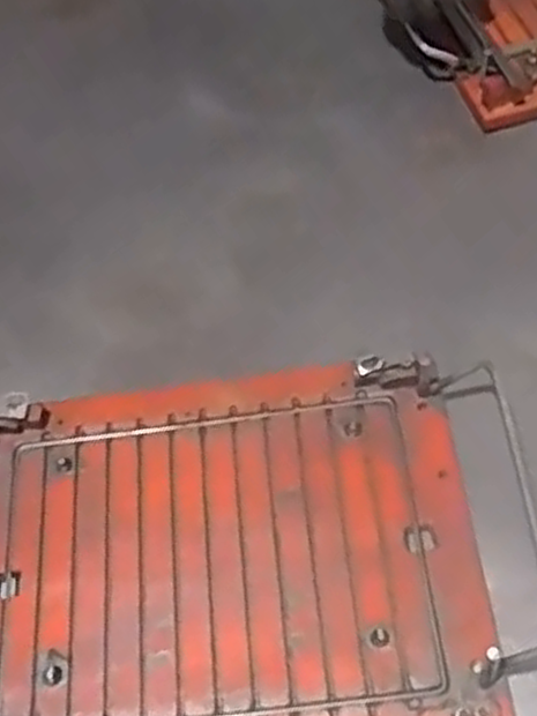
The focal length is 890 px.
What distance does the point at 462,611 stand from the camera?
490 millimetres

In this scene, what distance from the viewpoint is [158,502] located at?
54.2 centimetres

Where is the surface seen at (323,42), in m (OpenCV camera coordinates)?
(0.049, -0.273, 0.785)

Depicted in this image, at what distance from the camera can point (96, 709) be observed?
0.47 metres

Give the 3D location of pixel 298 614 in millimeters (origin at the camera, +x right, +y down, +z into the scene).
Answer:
(17, 144, 492)

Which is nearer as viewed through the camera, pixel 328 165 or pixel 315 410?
pixel 315 410

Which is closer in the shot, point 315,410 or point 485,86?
point 315,410

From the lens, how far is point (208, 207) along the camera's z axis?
67.2 centimetres

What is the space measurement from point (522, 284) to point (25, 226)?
37.9 centimetres

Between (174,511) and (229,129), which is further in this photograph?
(229,129)

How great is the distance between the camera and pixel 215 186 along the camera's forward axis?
0.68 m

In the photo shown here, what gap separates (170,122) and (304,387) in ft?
0.90

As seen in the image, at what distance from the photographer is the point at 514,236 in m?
0.65

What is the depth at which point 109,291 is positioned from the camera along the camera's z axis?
653 mm

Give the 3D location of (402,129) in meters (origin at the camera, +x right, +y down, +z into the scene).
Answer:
(0.108, -0.183, 0.725)

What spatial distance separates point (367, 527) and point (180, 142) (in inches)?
13.94

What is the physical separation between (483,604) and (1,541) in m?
0.29

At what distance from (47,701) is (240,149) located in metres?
0.43

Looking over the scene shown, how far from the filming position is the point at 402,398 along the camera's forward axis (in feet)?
1.84

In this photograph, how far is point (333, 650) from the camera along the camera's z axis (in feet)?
1.57

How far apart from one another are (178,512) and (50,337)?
0.18 metres
